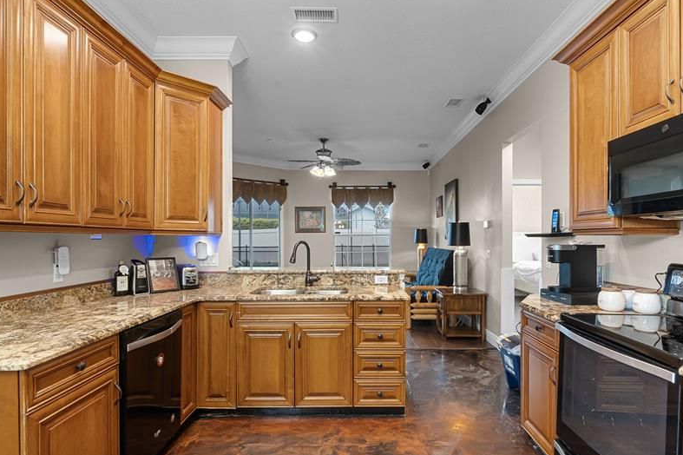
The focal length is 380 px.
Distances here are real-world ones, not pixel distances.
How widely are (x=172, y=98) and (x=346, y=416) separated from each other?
105 inches

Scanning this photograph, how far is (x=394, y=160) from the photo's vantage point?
7.77 meters

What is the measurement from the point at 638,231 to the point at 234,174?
6.54 meters

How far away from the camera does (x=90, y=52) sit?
7.24ft

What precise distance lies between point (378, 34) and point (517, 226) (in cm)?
541

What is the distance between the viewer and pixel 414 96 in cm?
431

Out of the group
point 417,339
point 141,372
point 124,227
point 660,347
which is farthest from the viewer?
point 417,339

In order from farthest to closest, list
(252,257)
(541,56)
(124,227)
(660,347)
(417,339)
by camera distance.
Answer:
(252,257)
(417,339)
(541,56)
(124,227)
(660,347)

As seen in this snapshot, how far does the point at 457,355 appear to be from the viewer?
13.4 feet

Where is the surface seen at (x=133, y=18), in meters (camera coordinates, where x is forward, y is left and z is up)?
(2.91, 1.50, 1.51)

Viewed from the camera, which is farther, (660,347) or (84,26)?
(84,26)

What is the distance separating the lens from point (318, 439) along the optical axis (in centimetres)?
249

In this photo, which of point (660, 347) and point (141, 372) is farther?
point (141, 372)

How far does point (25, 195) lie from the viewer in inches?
69.1

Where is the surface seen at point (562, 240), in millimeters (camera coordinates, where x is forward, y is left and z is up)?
(3003, -1815, -105)

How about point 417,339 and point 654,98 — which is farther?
point 417,339

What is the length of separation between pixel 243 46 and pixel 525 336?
10.2 ft

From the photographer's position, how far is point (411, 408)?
289 cm

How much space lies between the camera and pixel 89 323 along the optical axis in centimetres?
194

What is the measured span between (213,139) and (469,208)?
362cm

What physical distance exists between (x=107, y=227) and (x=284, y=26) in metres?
1.89

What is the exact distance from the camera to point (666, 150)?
62.6 inches

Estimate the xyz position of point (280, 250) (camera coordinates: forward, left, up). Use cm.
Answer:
(790, 122, -48)
